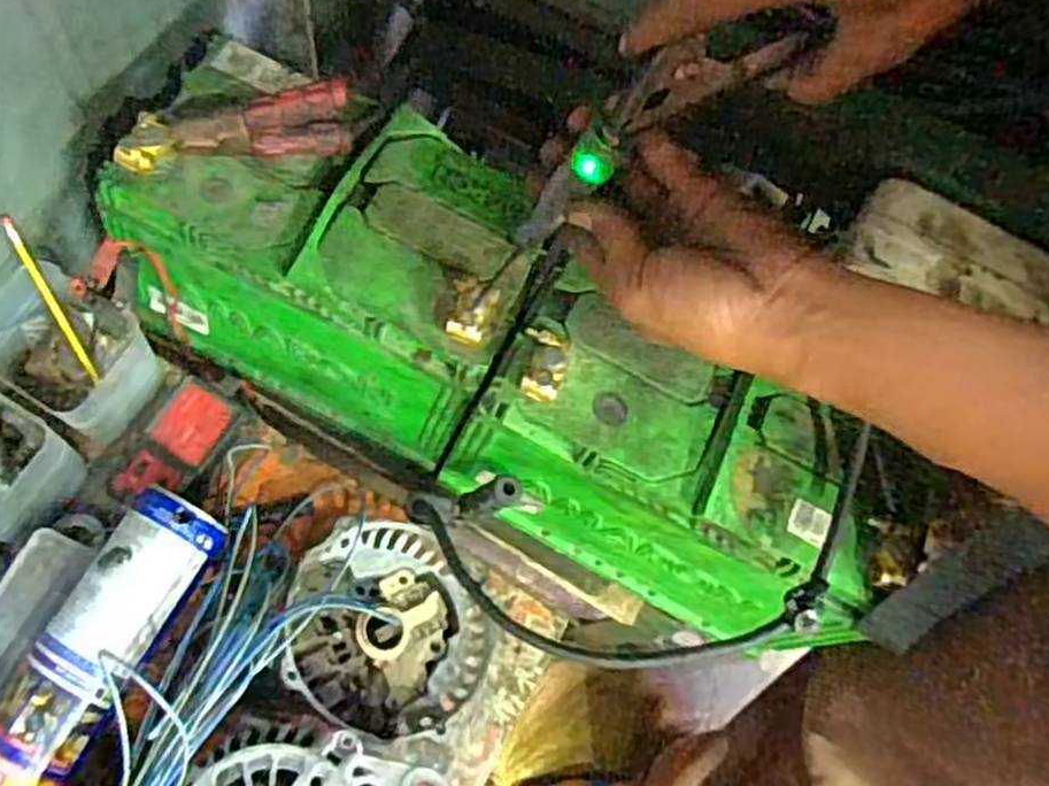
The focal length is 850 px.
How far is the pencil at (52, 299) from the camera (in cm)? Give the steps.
Edges: (2, 214), (98, 383)
Actual span parallel to the image plane ~ 14.2 cm
Span in the image = sqrt((98 - 2)**2 + (383 - 214)**2) = 194 px
Depth = focal length * actual span / span in the image = 850 * 14.2 / 194 = 62.2 cm
